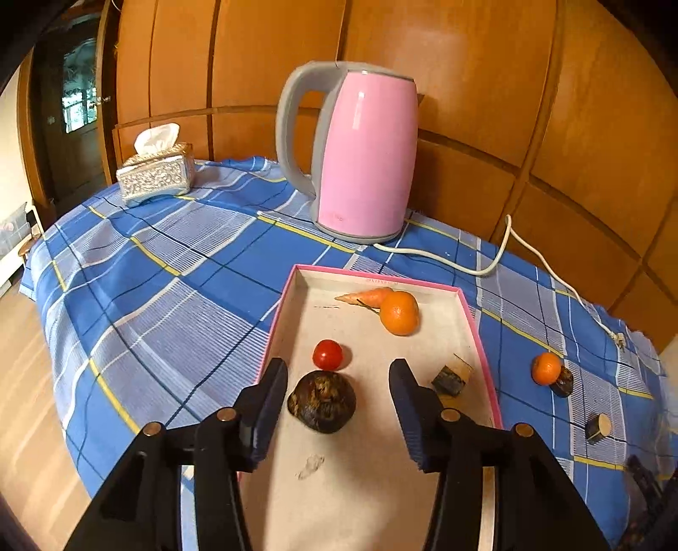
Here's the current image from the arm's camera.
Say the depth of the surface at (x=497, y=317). It's 291 millimeters away.
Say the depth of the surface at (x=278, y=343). It's 214 millimeters away.
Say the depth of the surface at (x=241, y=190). It's 461 millimeters away.
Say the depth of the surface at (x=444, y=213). It's 466 millimeters away.
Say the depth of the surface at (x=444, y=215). It's 468 millimeters away.
